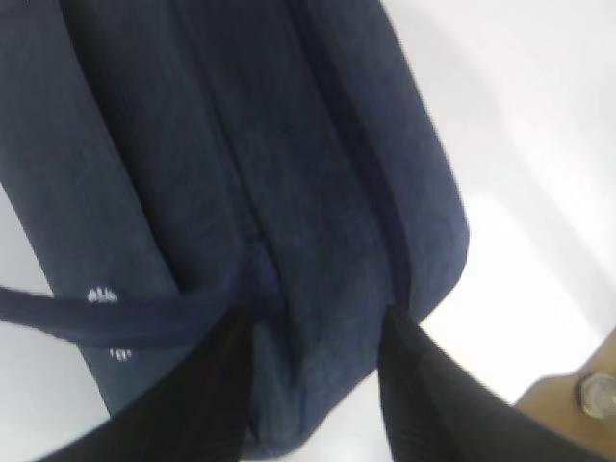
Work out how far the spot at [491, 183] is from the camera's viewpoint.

43.4 cm

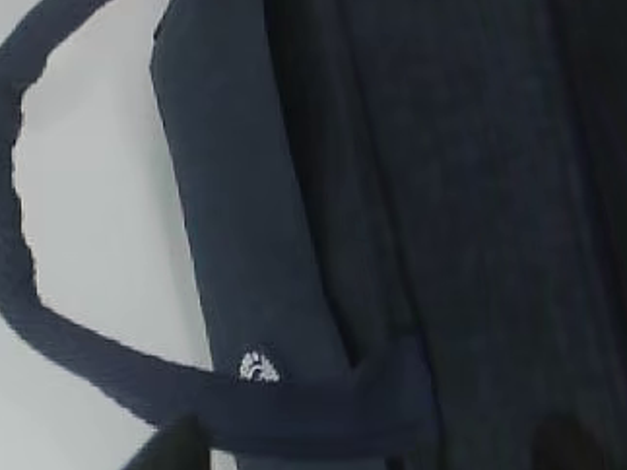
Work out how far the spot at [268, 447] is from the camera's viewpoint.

19.0 cm

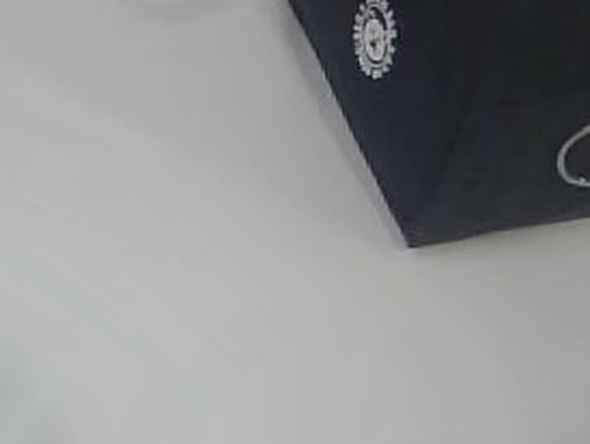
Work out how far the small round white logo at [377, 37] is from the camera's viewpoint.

44.6 cm

